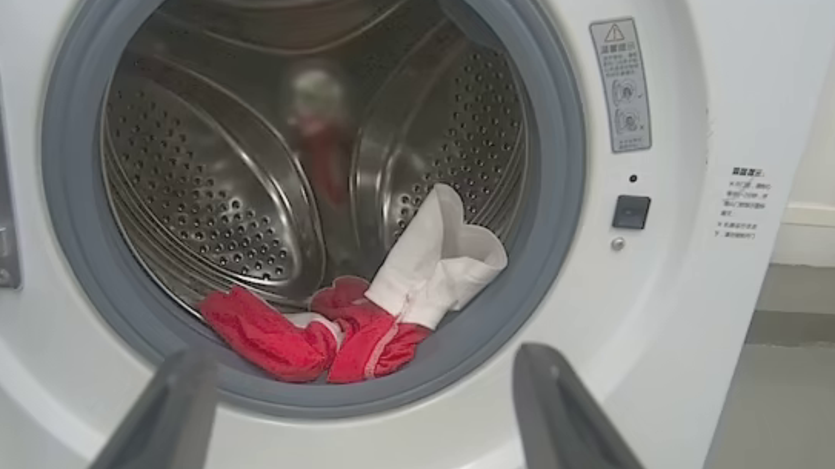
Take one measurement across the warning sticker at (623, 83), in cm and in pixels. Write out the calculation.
True size ~ 8.0 cm
Endpoints: (612, 20), (635, 149)
Apparent size = sqrt((635 - 612)**2 + (149 - 20)**2) = 131 px
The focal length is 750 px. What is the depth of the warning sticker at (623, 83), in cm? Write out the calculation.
Distance = focal length * true size / apparent size = 750 * 8.0 / 131 = 45.8 cm
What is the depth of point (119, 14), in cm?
41.7
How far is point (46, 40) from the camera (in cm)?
42.5
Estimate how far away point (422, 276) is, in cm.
57.6
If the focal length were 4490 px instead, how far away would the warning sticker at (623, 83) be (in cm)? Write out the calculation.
Distance = focal length * true size / apparent size = 4490 * 8.0 / 131 = 274.2 cm
